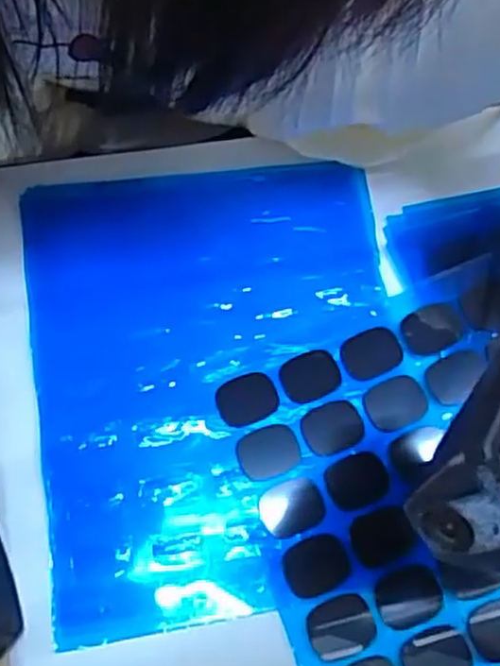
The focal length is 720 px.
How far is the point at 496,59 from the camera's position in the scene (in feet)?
0.74

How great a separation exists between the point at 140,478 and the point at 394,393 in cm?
10.9

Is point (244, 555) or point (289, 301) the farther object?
point (289, 301)

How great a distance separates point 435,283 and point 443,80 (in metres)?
0.10

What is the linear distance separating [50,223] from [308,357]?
0.414 feet

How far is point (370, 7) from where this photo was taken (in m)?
0.18

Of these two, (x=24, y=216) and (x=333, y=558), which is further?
(x=24, y=216)

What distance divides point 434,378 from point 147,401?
118 mm

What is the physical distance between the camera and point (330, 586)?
10.88 inches

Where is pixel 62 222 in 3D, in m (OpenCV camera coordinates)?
(-0.083, -0.049, 0.314)

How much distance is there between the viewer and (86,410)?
11.21 inches

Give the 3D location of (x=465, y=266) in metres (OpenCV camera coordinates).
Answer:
(0.092, -0.029, 0.315)

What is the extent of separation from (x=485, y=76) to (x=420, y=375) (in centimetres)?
12.3

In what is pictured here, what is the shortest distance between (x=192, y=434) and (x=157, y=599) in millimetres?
61

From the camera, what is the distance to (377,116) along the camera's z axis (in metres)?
0.27

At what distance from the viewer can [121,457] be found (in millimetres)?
280

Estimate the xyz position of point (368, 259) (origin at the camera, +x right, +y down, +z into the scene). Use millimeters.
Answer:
(52, -33, 324)

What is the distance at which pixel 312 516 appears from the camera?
284mm

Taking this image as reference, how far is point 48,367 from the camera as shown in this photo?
0.29 m

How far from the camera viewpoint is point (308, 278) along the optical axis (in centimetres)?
31.8

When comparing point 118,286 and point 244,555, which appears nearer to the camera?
point 244,555
